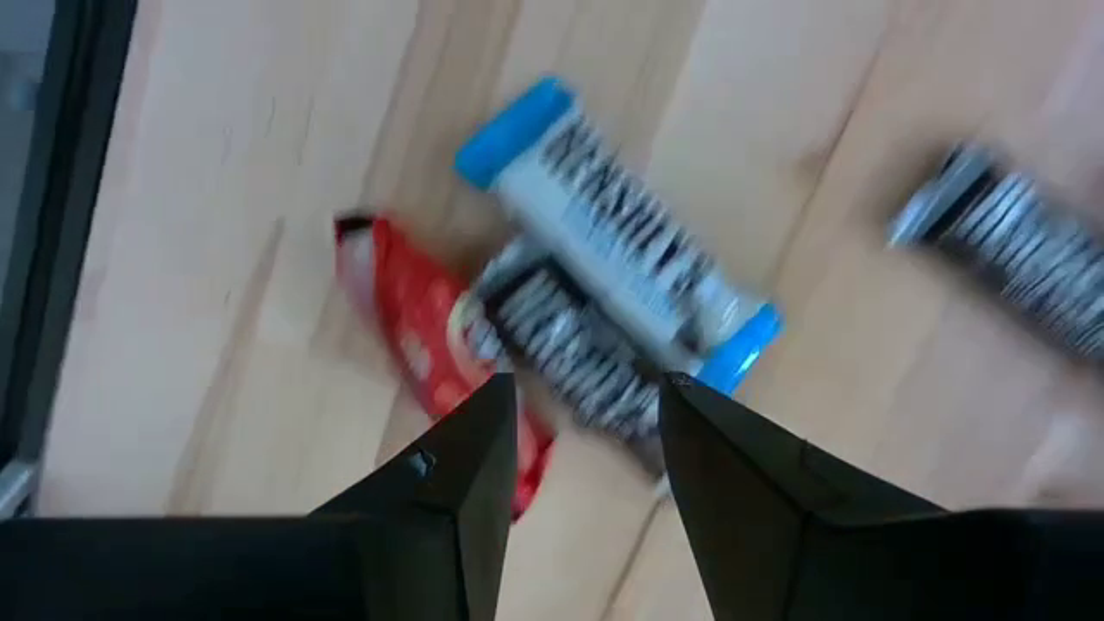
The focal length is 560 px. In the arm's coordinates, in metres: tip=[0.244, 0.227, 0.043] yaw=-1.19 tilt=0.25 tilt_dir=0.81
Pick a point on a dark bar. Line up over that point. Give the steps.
Dark bar: at (570, 345)
Spot straight below the gripper: (603, 365)
Error right in the image: about -0.009 m
Error up in the image: about 0.006 m
Image right, in the arm's axes = (cos(yaw), sin(yaw)) = (cos(-1.19), sin(-1.19)) = (0.372, -0.928)
Image up, in the arm's axes = (-sin(yaw), cos(yaw)) = (0.928, 0.372)
Move = error right * image right + error up * image up = -0.009 * (0.372, -0.928) + 0.006 * (0.928, 0.372) = (0.002, 0.011) m
Target = tip + move = (0.244, 0.227) + (0.002, 0.011) = (0.246, 0.238) m
Length of the move = sqrt(0.002^2 + 0.011^2) = 0.011 m
Lined up before moving (within 0.02 m)? 0.011 < 0.02, so yes
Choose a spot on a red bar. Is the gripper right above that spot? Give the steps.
Red bar: at (432, 345)
Spot straight below the gripper: (603, 365)
Error right in the image: about -0.040 m
Error up in the image: about 0.007 m
Image right, in the arm's axes = (cos(yaw), sin(yaw)) = (cos(-1.19), sin(-1.19)) = (0.372, -0.928)
Image up, in the arm's axes = (-sin(yaw), cos(yaw)) = (0.928, 0.372)
Move = error right * image right + error up * image up = -0.040 * (0.372, -0.928) + 0.007 * (0.928, 0.372) = (-0.008, 0.040) m
Target = tip + move = (0.244, 0.227) + (-0.008, 0.040) = (0.236, 0.267) m
Length of the move = sqrt((-0.008)^2 + 0.040^2) = 0.041 m
Lined up (within 0.02 m)? 0.041 >= 0.02, so no
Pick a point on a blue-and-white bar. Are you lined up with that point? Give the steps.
Blue-and-white bar: at (614, 233)
Spot straight below the gripper: (603, 365)
Error right in the image: about 0.002 m
Error up in the image: about 0.032 m
Image right, in the arm's axes = (cos(yaw), sin(yaw)) = (cos(-1.19), sin(-1.19)) = (0.372, -0.928)
Image up, in the arm's axes = (-sin(yaw), cos(yaw)) = (0.928, 0.372)
Move = error right * image right + error up * image up = 0.002 * (0.372, -0.928) + 0.032 * (0.928, 0.372) = (0.030, 0.010) m
Target = tip + move = (0.244, 0.227) + (0.030, 0.010) = (0.274, 0.237) m
Length of the move = sqrt(0.030^2 + 0.010^2) = 0.032 m
Lined up (within 0.02 m)? 0.032 >= 0.02, so no
